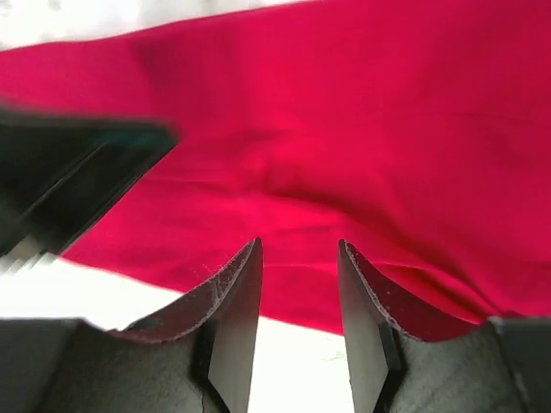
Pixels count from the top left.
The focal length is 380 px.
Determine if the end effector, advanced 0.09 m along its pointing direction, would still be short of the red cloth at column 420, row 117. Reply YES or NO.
NO
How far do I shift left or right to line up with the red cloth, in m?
Right by 0.060 m
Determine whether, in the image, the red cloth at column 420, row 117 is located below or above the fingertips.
Above
